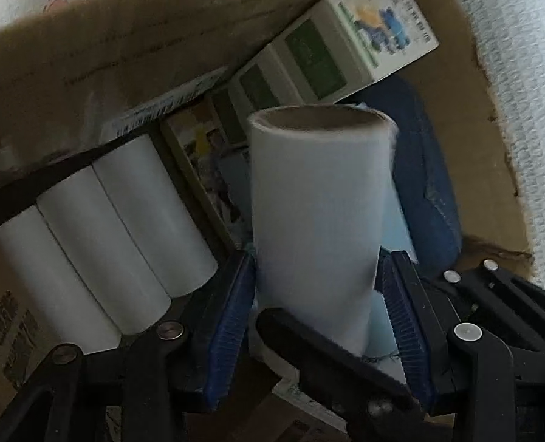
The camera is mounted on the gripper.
Please estimate how far the point at (150, 174) lies from the cardboard core at pixel (318, 223). Report lengths in centimeters. Roughly is fine. Don't use digits. fourteen centimetres
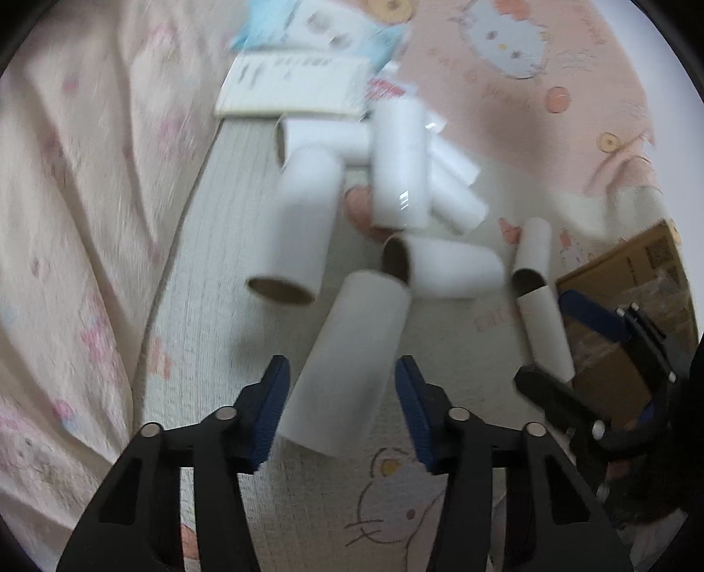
Please estimate how far the white paper tube at pixel (347, 360) lies from the point at (199, 418). Report lengths in centimeters. Roughly is fine. Don't use digits. ten centimetres
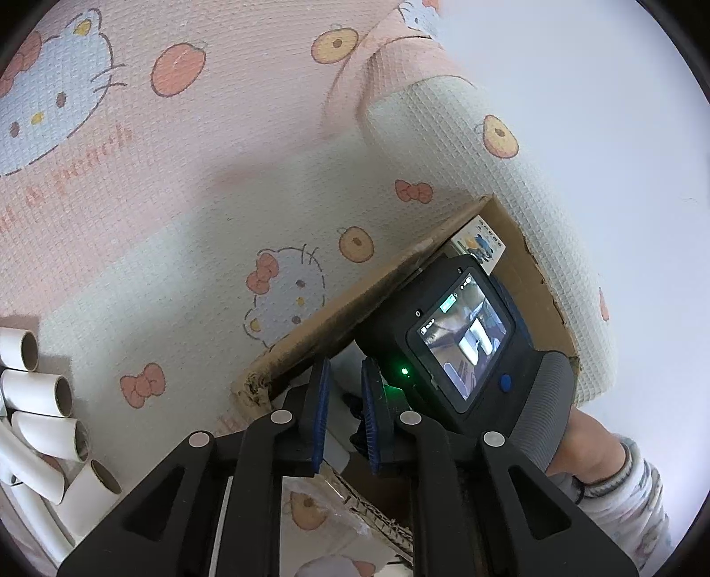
Please estimate how far the point at (345, 149) lies from the pink cartoon-print mat at pixel (177, 199). Report lengths in centimeters. Roughly is fine. Don't use digits. twenty-three centimetres
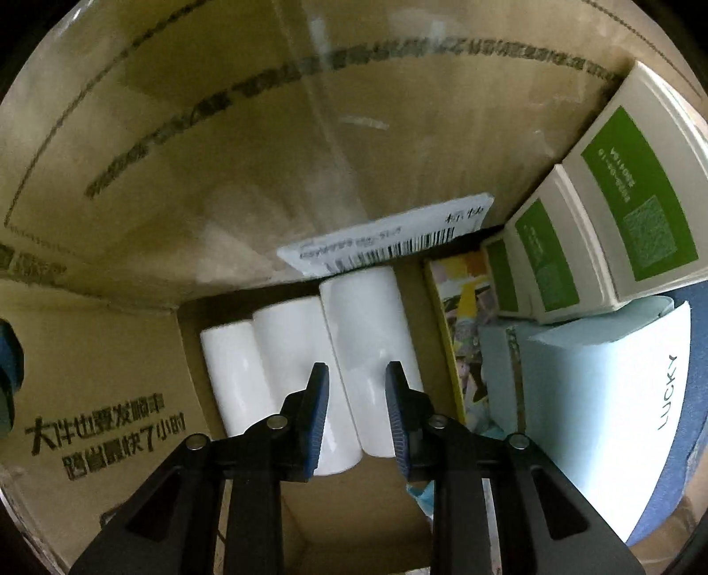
Please estimate how far the yellow printed box at pixel (456, 319) lies from the point at (406, 451). Report lengths in centimeters. Roughly is fine. Don't use digits. twelve centimetres
